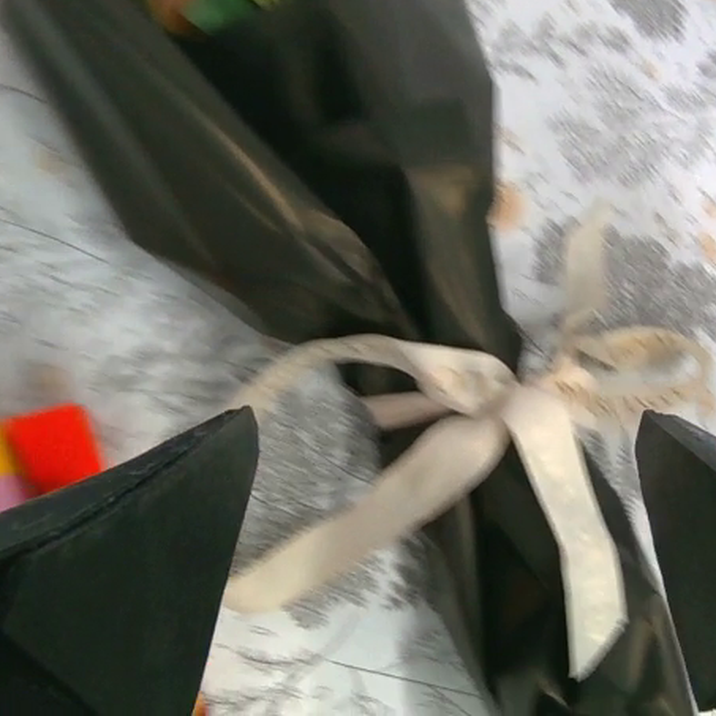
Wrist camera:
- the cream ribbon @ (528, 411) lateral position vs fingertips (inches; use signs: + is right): 1.1
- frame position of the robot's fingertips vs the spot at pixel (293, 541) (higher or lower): higher
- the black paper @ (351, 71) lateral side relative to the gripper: left
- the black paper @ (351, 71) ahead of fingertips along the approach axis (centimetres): 14.9
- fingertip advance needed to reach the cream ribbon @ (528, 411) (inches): 2.4
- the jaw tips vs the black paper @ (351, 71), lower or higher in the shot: lower
